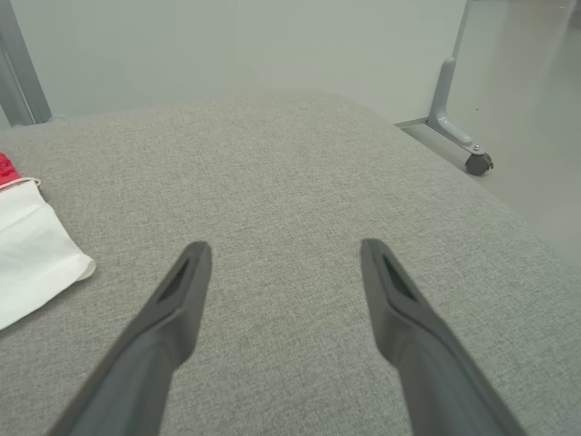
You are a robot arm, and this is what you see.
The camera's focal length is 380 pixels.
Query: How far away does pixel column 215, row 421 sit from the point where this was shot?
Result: about 160 mm
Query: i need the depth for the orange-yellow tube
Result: no orange-yellow tube in this image
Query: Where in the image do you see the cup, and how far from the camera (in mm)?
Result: no cup in this image
